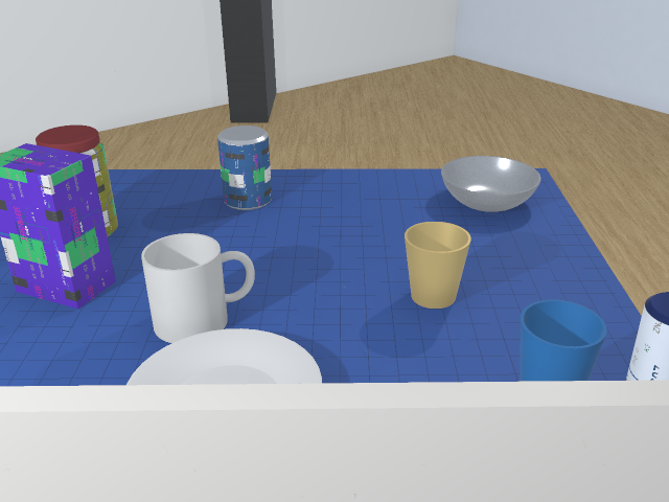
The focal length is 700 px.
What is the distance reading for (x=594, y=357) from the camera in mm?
611

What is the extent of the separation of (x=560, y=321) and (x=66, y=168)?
0.543 meters

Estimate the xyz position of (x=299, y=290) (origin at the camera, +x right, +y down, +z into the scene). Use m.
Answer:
(-0.043, 0.048, 0.865)

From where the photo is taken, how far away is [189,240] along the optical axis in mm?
800

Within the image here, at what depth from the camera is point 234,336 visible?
0.754 metres

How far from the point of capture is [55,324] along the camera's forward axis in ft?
2.655

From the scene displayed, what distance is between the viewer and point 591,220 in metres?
2.730

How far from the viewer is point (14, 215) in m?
0.805

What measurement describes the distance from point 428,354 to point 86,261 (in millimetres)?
411

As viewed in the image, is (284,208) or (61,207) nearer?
(61,207)

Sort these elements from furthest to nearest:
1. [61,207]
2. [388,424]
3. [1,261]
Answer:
[1,261]
[61,207]
[388,424]

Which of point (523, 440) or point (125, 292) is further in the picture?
point (125, 292)

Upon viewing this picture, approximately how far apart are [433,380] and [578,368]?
0.515 ft

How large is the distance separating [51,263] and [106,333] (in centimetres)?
10.6

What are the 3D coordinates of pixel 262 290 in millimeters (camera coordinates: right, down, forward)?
(-88, 48, 866)

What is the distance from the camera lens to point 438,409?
0.361 m

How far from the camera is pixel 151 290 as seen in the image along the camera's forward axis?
2.474ft
